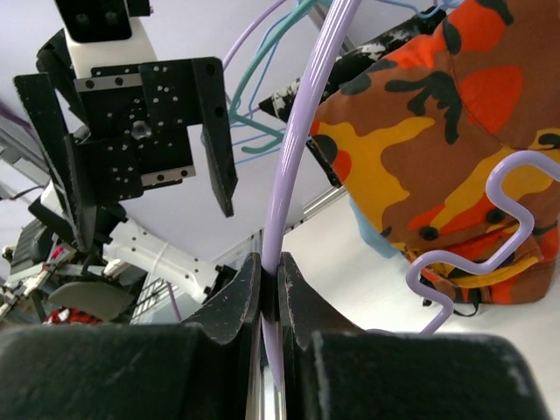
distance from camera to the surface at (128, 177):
27.5 cm.
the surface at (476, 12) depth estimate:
27.5 cm.
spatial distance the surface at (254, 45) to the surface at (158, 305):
79.4 cm.
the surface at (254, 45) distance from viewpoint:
69.8 cm.
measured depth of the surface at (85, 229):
21.0 cm.
